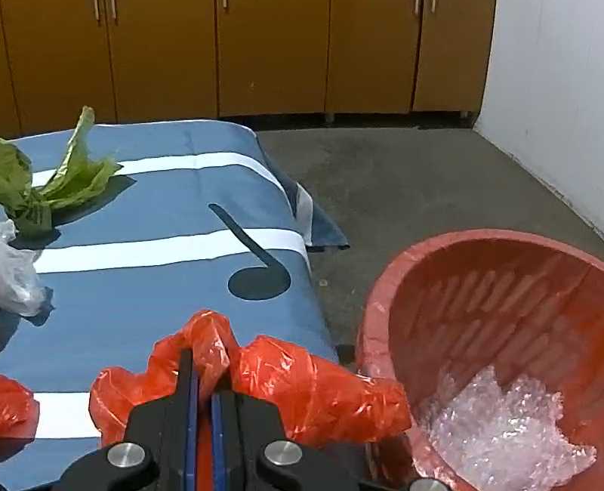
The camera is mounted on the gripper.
**dist point 63,3 to point 159,23 (cm)? No need to be exact. Leave out the unit.**
34

**What depth does the camera see point 546,484 at (cm)? No need to be exact. Leave out the unit.**
30

**Please tell me the depth of point 159,23 as seen from the camera. (Unit: cm) No need to be exact. Leave out the unit.**
140

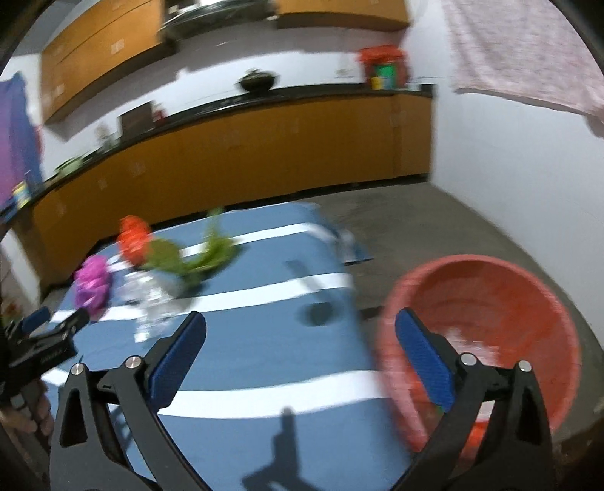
**dist point 395,222 to point 174,85 (cm)? No need to be exact. Leave out the unit.**
209

**What depth does the camera see point 275,80 at (cm)? No need to be exact. Leave out the unit.**
137

**Please tell me the depth of point 437,99 as seen from the camera. (Unit: cm) No need to be exact. Leave out the unit.**
130

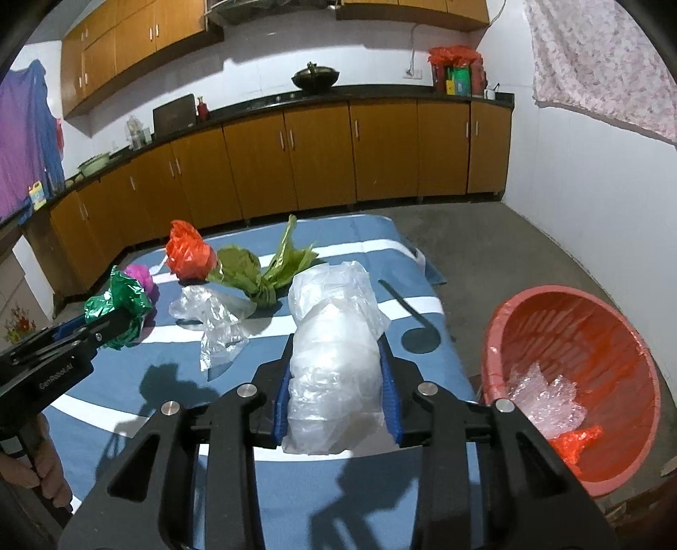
**dist point 468,194 to point 324,229 (cm)? No need to be exact. Leave out the unit.**
169

**What depth does the camera see point 400,208 at (cm)? No need to be exact. Leave out the unit.**
166

**Please tell me the depth of point 346,369 as seen from the camera. (Unit: cm) No need to be exact. Leave out the unit.**
9

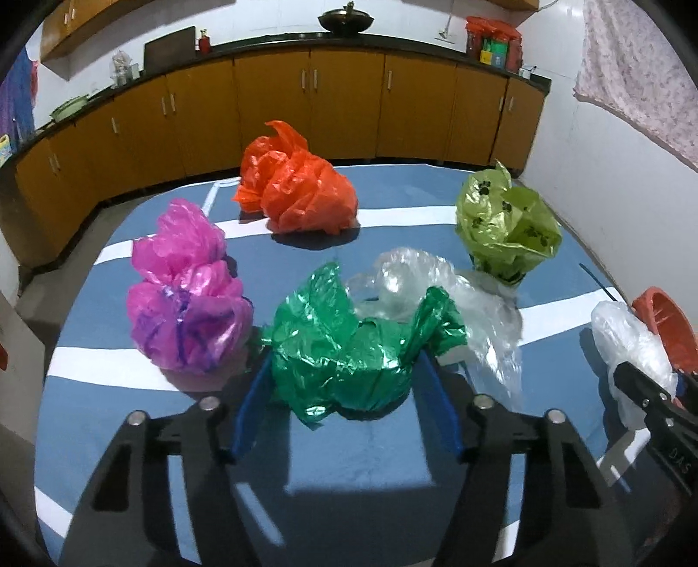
**dist point 429,492 to point 543,185 (cm)? No need to be exact. Leave out the unit.**
200

**What depth does the camera see point 222,354 at (cm)? No need to be exact. Leave out the unit.**
11

**Please tell me the depth of point 333,57 as seen from the camera. (Unit: cm) No need to be exact. Leave out the unit.**
95

